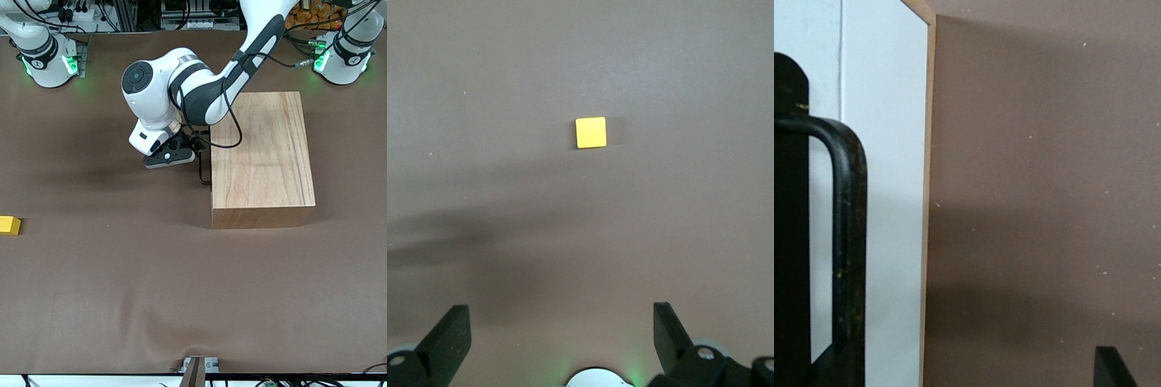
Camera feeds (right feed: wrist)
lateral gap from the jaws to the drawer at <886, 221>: 5.7 cm to the left.
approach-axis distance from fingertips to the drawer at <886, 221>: 8.3 cm.
